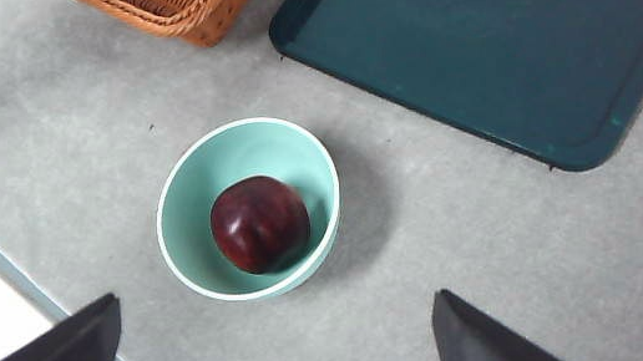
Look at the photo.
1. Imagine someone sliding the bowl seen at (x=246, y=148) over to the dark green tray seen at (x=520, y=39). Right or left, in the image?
right
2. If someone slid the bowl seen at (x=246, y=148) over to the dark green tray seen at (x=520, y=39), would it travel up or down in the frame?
up
